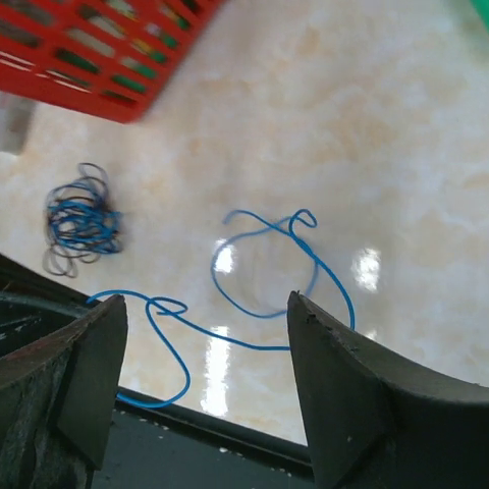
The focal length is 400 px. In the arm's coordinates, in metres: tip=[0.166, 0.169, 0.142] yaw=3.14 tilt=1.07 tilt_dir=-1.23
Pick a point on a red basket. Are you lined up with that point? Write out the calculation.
Red basket: at (99, 58)
Spot straight below the gripper: (318, 296)
Error right in the image ~ -0.122 m
Error up in the image ~ 0.161 m
Image right, in the arm's axes = (cos(yaw), sin(yaw)) = (cos(3.14), sin(3.14)) = (-1.000, 0.002)
Image up, in the arm's axes = (-sin(yaw), cos(yaw)) = (-0.002, -1.000)
Move = error right * image right + error up * image up = -0.122 * (-1.000, 0.002) + 0.161 * (-0.002, -1.000) = (0.122, -0.161) m
New position = tip + move = (0.166, 0.169) + (0.122, -0.161) = (0.288, 0.008) m
Distance to move = sqrt(0.122**2 + (-0.161)**2) = 0.202 m
Lined up (within 0.02 m)? 0.202 >= 0.02, so no
